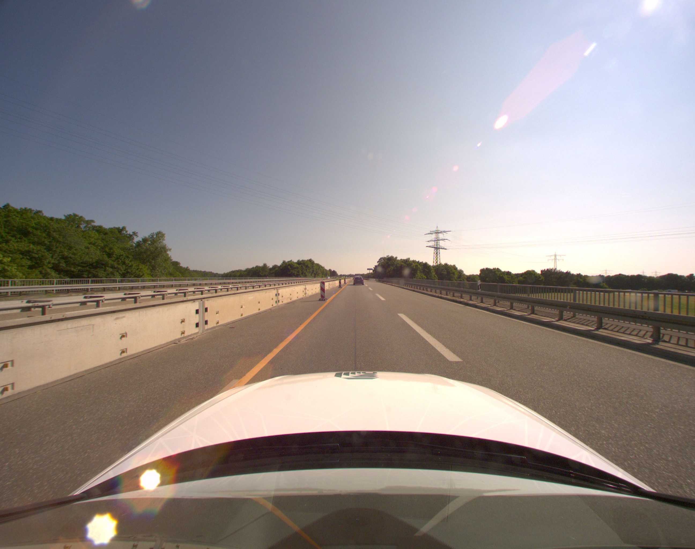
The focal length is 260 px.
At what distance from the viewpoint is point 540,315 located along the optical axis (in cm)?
926

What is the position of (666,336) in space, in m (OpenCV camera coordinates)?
(7.26, 1.44, 6.00)

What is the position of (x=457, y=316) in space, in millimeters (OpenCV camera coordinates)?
(3850, 1597, 9572)

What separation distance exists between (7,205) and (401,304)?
58.7 meters

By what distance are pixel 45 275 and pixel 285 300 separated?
36.0 m

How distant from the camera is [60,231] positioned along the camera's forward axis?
34.9 m

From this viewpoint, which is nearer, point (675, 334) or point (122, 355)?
point (122, 355)

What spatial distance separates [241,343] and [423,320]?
19.1 ft

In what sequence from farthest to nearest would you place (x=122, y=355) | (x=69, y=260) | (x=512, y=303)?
(x=69, y=260) → (x=512, y=303) → (x=122, y=355)

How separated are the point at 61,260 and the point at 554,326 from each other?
48.7 metres

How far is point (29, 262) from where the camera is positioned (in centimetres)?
2921

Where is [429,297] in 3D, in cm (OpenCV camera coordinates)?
(529, 169, 1781)

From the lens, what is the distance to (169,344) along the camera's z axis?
5.77 meters

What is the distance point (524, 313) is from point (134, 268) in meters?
52.3

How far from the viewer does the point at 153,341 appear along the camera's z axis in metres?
5.38

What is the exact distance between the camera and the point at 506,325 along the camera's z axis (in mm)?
7842

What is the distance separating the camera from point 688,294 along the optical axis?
5.95 metres

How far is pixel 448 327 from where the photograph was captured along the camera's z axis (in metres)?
7.61

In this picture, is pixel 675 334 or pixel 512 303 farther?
pixel 512 303

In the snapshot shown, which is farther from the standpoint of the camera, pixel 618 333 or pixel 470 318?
pixel 470 318

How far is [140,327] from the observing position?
5.06m

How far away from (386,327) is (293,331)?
267 centimetres

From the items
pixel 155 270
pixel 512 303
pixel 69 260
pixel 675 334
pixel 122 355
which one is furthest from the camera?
pixel 155 270
